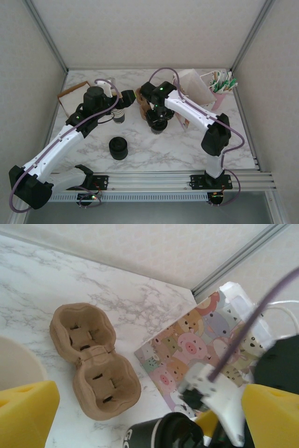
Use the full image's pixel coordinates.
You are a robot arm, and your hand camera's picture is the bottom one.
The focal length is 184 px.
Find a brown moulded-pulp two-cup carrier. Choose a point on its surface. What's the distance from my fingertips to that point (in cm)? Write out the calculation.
Where the fingertips would meet: pixel (150, 392), depth ≈ 9.5 cm
Brown moulded-pulp two-cup carrier: pixel (95, 359), depth ≈ 31.8 cm
Forward = object depth − fingertip depth = 31.8 − 9.5 = 22.3 cm
Right of the fingertips ≈ -9.3 cm
Down from the fingertips ≈ 1.3 cm
Straight-line distance = √(forward² + right² + down²) = √(22.3² + (-9.3)² + 1.3²) = 24.2 cm
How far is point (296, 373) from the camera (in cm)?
10.8
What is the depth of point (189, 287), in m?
0.881
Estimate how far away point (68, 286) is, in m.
0.449
